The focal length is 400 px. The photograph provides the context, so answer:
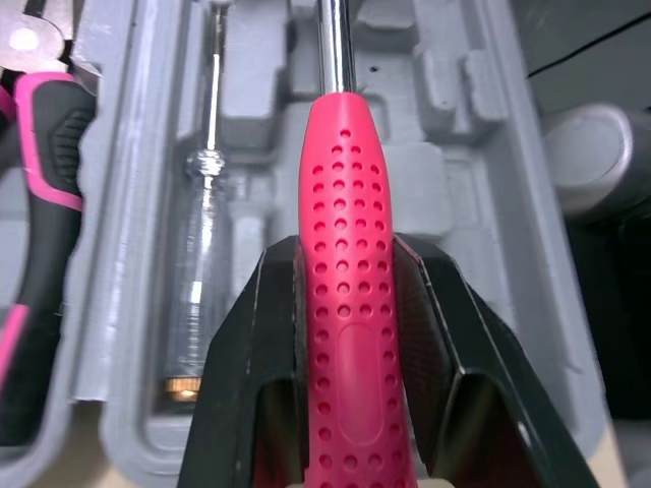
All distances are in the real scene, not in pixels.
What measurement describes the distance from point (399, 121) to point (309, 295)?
8.5 cm

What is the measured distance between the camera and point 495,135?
138mm

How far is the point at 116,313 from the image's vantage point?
101 mm

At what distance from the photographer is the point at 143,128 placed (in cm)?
11.5

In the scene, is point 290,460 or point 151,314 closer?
point 290,460

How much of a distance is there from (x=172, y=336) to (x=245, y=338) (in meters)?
0.06

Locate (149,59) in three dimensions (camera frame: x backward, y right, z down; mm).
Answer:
(-121, -54, -57)

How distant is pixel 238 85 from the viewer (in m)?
0.13

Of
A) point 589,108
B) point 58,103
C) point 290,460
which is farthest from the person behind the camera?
point 589,108

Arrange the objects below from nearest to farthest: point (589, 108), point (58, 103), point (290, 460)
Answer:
point (290, 460) < point (58, 103) < point (589, 108)

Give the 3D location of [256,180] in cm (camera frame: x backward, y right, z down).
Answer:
(-12.4, -2.1, -2.0)

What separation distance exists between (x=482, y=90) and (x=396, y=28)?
40 millimetres

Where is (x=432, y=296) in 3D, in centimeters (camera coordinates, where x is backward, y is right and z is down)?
(-6.5, 1.7, 0.9)

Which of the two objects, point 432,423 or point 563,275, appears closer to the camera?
point 432,423

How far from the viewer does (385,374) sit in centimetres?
7.8

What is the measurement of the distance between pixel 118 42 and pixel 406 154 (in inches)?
3.78

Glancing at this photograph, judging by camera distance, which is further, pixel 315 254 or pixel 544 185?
pixel 544 185

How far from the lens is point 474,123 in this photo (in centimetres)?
13.7

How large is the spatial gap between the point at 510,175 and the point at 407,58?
0.06 metres

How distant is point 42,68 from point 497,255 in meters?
0.16

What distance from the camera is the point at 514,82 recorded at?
5.74 inches

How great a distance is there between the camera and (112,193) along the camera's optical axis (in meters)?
0.11

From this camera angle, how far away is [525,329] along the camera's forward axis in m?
0.12
